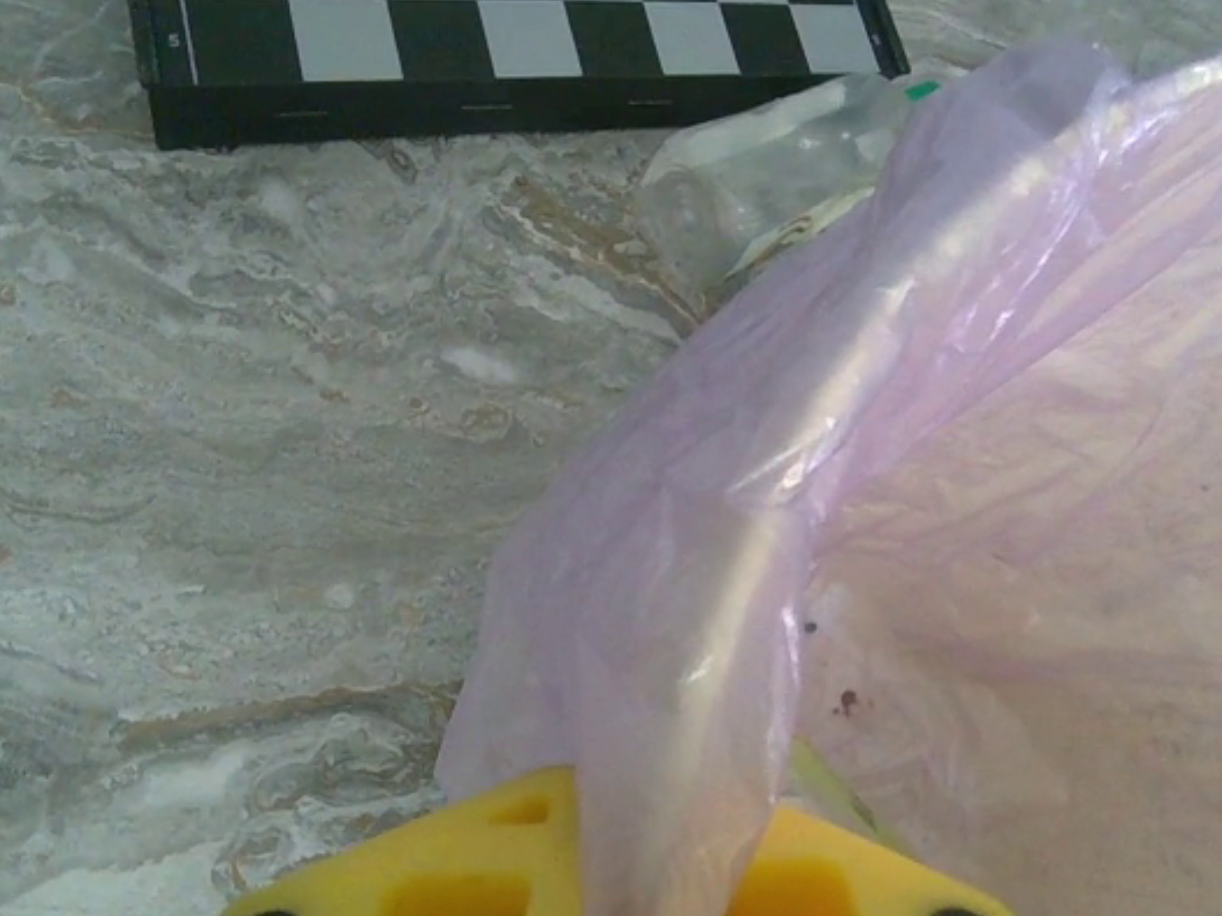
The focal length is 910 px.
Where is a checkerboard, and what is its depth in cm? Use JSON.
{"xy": [279, 28], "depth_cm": 36.4}
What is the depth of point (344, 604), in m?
0.353
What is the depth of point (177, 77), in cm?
34.6
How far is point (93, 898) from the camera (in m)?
0.305
